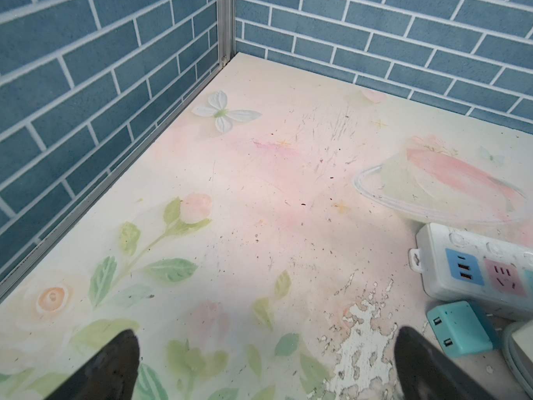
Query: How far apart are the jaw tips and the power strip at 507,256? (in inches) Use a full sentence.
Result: Right now, the power strip at 507,256 is 13.6 inches from the gripper tips.
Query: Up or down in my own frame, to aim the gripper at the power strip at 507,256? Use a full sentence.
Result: In the tool frame, the vertical direction toward the power strip at 507,256 is down.
